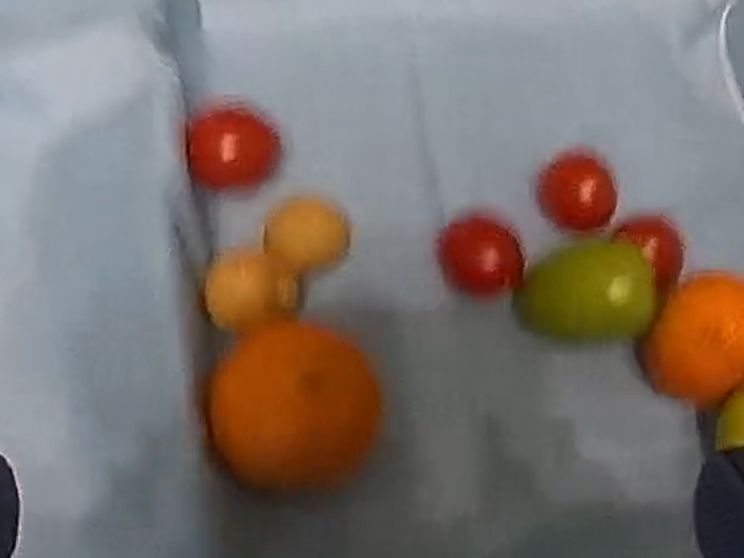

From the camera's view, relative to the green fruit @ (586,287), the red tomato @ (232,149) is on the left.
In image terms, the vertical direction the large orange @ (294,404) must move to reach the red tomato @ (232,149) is up.
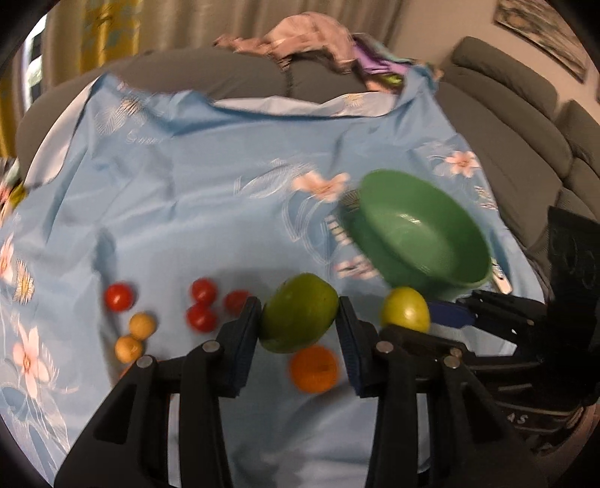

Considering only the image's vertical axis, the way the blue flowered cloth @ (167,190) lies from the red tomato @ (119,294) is up.
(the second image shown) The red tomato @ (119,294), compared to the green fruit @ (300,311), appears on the left side in the image.
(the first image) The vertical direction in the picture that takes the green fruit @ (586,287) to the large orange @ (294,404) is down.
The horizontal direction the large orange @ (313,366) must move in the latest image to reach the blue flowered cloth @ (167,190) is left.
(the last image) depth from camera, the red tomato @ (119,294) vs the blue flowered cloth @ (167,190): closer
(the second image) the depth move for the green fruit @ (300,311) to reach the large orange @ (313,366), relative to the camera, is farther
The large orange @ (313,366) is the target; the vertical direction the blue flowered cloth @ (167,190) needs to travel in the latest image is down.
